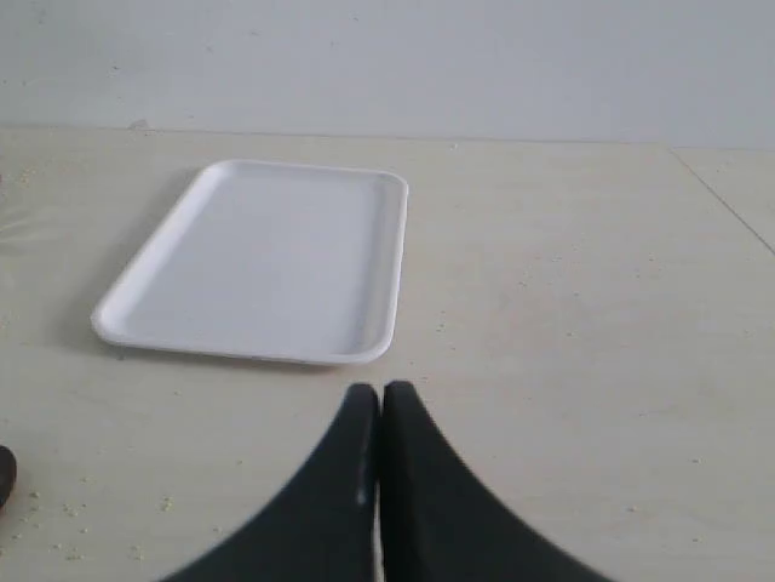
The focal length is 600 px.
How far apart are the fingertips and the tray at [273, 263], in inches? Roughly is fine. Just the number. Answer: 14
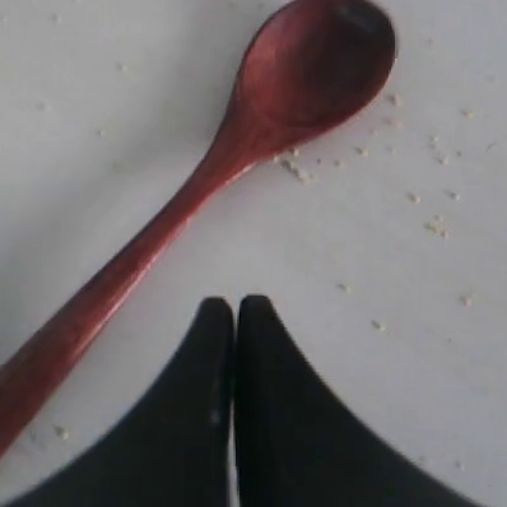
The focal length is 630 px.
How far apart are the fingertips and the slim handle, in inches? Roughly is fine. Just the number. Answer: 3
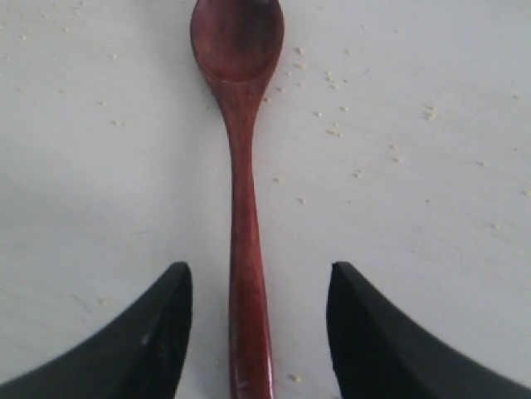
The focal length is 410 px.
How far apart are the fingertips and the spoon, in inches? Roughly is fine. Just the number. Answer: 5
